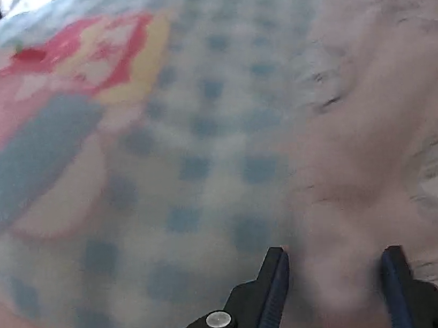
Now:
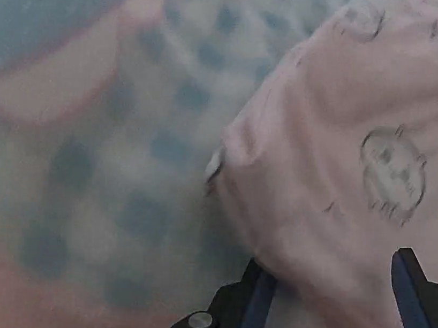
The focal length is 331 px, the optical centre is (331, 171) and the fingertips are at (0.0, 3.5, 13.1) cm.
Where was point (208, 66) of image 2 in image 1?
[204, 136]
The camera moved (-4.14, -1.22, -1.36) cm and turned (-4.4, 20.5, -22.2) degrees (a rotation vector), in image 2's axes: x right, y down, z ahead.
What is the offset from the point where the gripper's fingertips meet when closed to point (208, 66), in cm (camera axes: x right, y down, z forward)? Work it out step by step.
In image 1: (204, 136)
Lens distortion: large, but it has little effect on this depth
Corrected for the turn = (204, 136) rotated by (4.4, -20.5, 22.2) degrees = (75, 15)
Parallax in x = 75 - 208 = -133 px
Pixels from centre = 75 - 331 = -256 px
Depth = (focal length * move right - pixels from centre * move ahead) / parallax = (331 * (-4.14) - (-256) * (-1.36)) / (-133) = (-1370.34 - 348.16) / (-133) = -1718.5 / (-133) = 12.9 cm
Right of the camera ≈ -5.2 cm
Down from the camera ≈ -4.5 cm
Offset = (right, down, depth) - fingertips = (-5.2, -4.5, 12.9) - (0.0, 3.5, 13.1) = (-5.2, -8.0, -0.2) cm
Would the fingertips close on that exact spot? no
